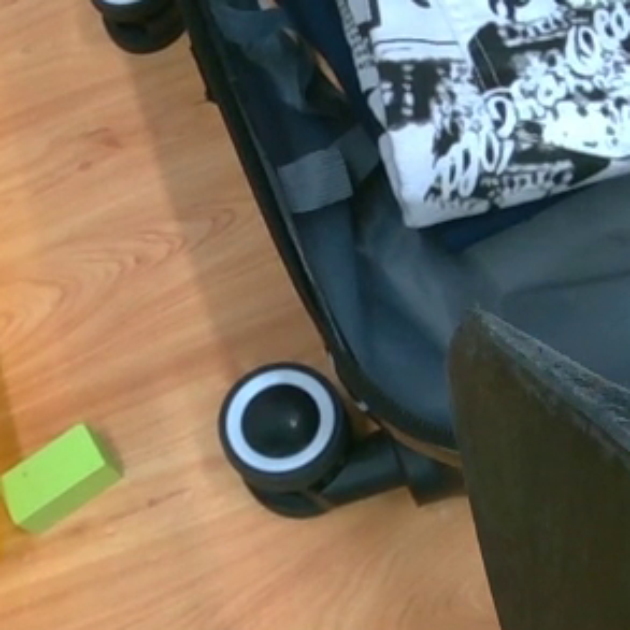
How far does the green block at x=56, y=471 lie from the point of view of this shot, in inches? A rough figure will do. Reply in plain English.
In this image, the depth of the green block at x=56, y=471 is roughly 17 inches.

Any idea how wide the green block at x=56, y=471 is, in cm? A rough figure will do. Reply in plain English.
Side to side, the width of the green block at x=56, y=471 is about 3 centimetres.

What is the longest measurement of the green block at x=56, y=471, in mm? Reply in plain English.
In the real world, the longest dimension of the green block at x=56, y=471 is about 52 millimetres.

